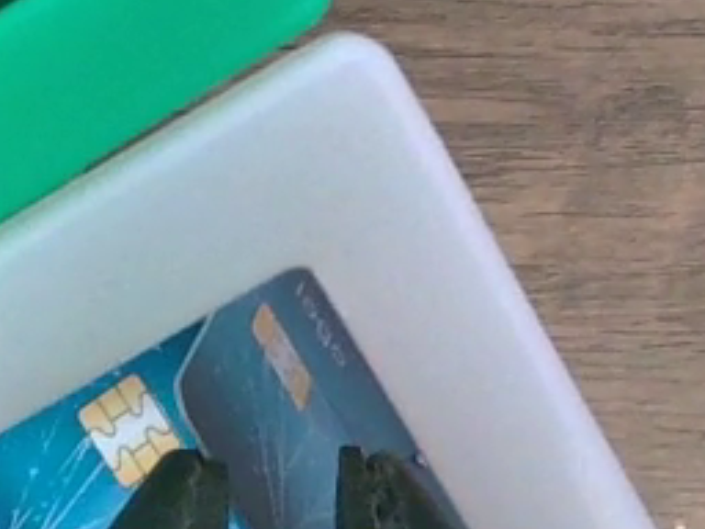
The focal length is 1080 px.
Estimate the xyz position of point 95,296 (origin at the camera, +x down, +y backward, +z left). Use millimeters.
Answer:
(2, -83, 20)

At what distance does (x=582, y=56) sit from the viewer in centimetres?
14.3

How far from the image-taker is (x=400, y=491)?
0.083 metres

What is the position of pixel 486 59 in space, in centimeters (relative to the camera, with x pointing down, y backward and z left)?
(-2.7, -14.2, -1.8)

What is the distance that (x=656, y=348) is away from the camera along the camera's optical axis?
0.154 m

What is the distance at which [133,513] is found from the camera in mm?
81

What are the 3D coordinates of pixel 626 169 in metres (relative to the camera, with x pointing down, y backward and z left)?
(-0.013, -0.148, -0.037)

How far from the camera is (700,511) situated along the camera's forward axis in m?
0.160

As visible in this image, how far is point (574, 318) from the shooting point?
0.151 meters

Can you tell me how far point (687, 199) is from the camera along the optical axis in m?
0.150

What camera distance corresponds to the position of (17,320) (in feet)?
0.272

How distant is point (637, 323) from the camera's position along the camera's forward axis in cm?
15.2
